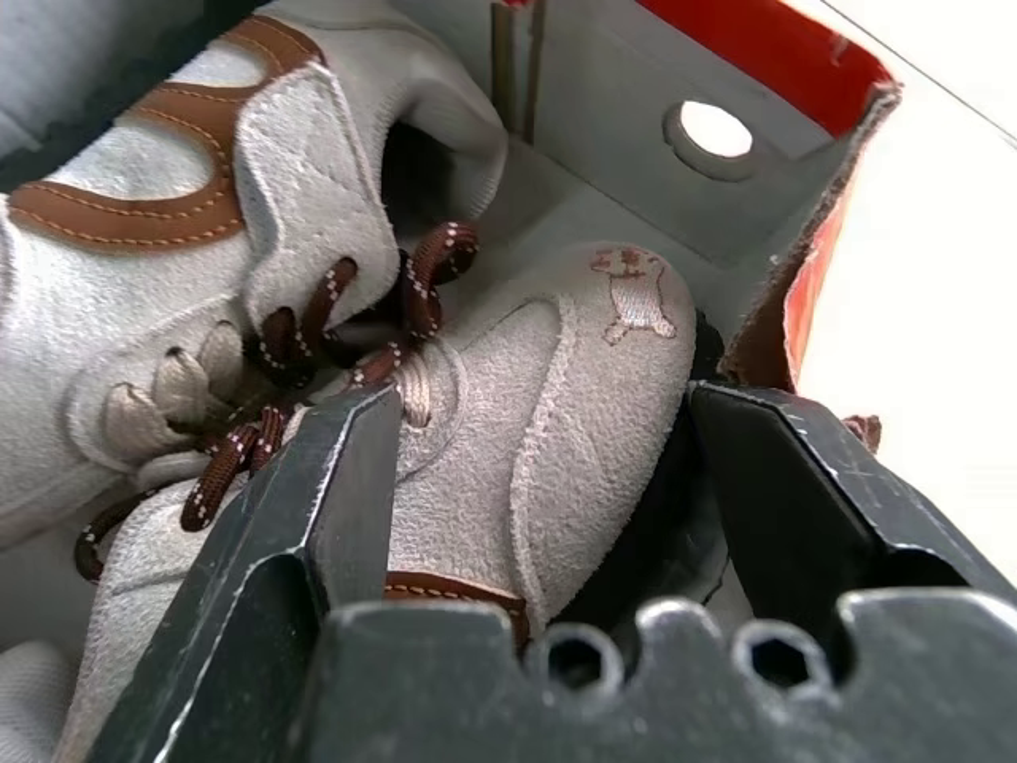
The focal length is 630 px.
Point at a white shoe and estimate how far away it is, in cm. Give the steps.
Pixel: (224, 210)
Edge pixels: (107, 134), (282, 376)
Apparent span = √((282 - 107)² + (376 - 134)²) = 299 px
True span ≈ 5.4 cm
Distance = focal length · true span / apparent span = 630 · 5.4 / 299 = 11.4 cm
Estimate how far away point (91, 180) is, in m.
0.109
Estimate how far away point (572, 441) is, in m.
0.101
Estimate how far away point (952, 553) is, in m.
0.060
